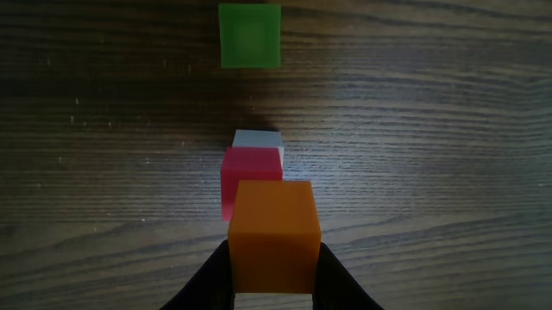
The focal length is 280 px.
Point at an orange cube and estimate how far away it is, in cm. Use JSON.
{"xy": [273, 229], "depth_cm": 8.0}
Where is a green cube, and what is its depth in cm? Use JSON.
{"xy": [250, 35], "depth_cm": 11.8}
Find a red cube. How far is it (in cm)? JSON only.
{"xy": [251, 170], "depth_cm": 11.3}
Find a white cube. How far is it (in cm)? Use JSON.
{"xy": [258, 139], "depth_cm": 15.0}
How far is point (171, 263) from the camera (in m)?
0.19
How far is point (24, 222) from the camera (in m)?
0.18
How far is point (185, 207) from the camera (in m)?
0.18
